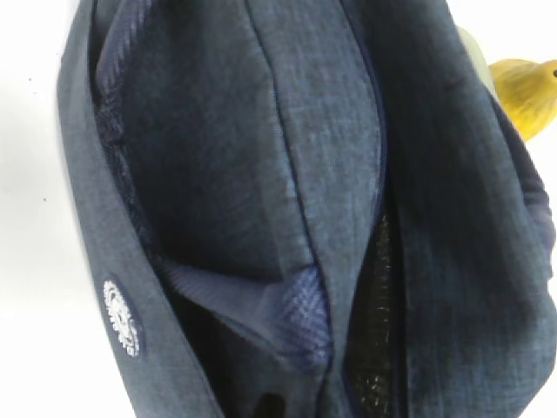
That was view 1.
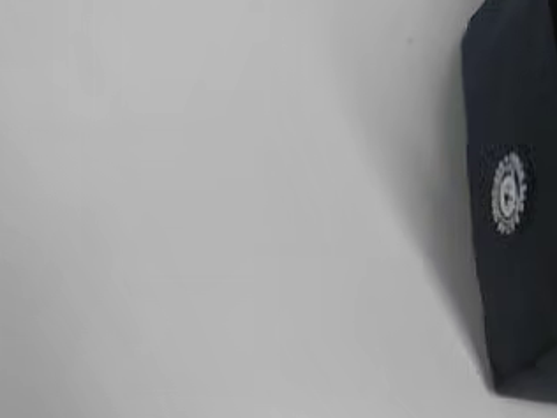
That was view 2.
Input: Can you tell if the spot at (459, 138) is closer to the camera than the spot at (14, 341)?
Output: no
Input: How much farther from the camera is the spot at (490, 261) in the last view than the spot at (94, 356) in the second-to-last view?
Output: 11.6 centimeters
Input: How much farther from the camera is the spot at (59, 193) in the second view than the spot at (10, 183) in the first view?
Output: 16.2 centimeters
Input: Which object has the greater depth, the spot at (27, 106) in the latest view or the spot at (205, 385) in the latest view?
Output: the spot at (27, 106) in the latest view
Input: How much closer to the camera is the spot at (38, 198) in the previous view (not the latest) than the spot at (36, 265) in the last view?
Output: 13.9 centimeters
